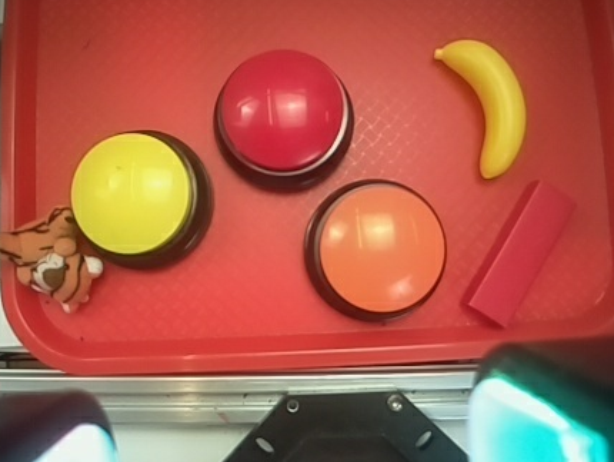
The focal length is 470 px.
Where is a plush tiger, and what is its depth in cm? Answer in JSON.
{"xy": [46, 258], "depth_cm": 28.1}
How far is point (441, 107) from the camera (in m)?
0.304
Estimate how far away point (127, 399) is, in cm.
29.7
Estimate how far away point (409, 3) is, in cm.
30.9
